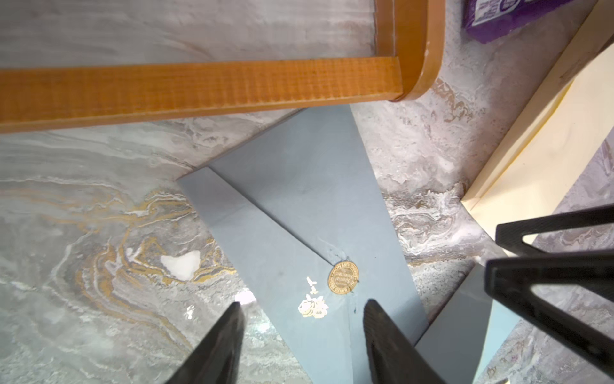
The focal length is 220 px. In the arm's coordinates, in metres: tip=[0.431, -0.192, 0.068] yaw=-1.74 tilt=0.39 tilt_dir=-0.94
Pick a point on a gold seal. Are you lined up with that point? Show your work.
Gold seal: at (344, 277)
Going straight down, the gripper lands at: (283, 253)
Error right in the image ≈ 0.047 m
Error up in the image ≈ -0.025 m
Image right, in the arm's axes = (cos(yaw), sin(yaw)) = (cos(-1.74), sin(-1.74)) = (-0.168, -0.986)
Image up, in the arm's axes = (-sin(yaw), cos(yaw)) = (0.986, -0.168)
Move = error right * image right + error up * image up = 0.047 * (-0.168, -0.986) + (-0.025) * (0.986, -0.168) = (-0.033, -0.042) m
Goal = tip + move = (0.431, -0.192) + (-0.033, -0.042) = (0.398, -0.234) m
Length of the move = sqrt((-0.033)^2 + (-0.042)^2) = 0.053 m
Lined up (within 0.02 m)? 0.053 >= 0.02, so no
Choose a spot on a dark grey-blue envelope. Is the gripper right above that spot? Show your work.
Dark grey-blue envelope: at (299, 215)
Going straight down, the gripper lands at: (283, 253)
Error right in the image ≈ 0.011 m
Error up in the image ≈ 0.024 m
Image right, in the arm's axes = (cos(yaw), sin(yaw)) = (cos(-1.74), sin(-1.74)) = (-0.168, -0.986)
Image up, in the arm's axes = (-sin(yaw), cos(yaw)) = (0.986, -0.168)
Move = error right * image right + error up * image up = 0.011 * (-0.168, -0.986) + 0.024 * (0.986, -0.168) = (0.022, -0.015) m
Goal = tip + move = (0.431, -0.192) + (0.022, -0.015) = (0.453, -0.207) m
Length of the move = sqrt(0.022^2 + (-0.015)^2) = 0.027 m
Lined up (within 0.02 m)? 0.027 >= 0.02, so no
